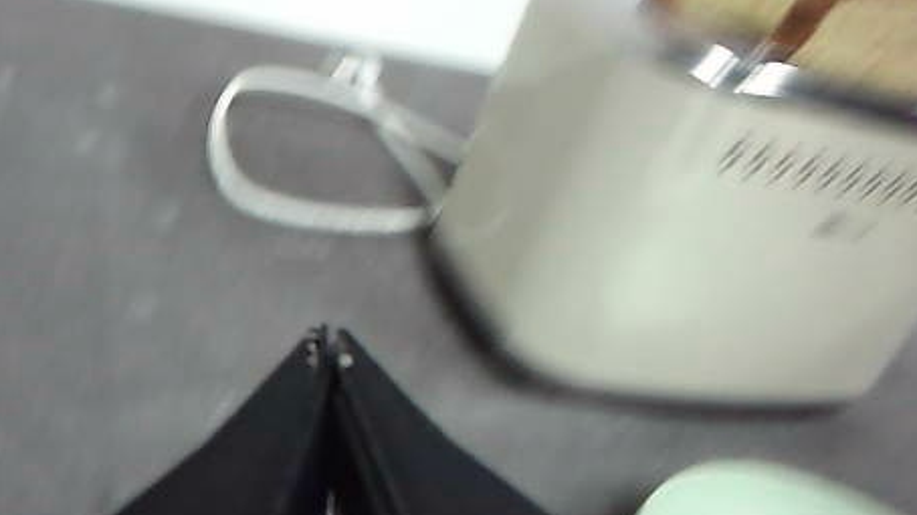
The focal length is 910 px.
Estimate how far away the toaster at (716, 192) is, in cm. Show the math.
Real size ~ 17.1 cm
Edges: (634, 394), (770, 61)
Apparent size = sqrt((770 - 634)**2 + (394 - 61)**2) = 360 px
Depth = focal length * real size / apparent size = 910 * 17.1 / 360 = 43.2 cm
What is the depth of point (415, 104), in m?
0.798
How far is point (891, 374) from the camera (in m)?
0.584
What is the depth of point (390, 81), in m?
0.831
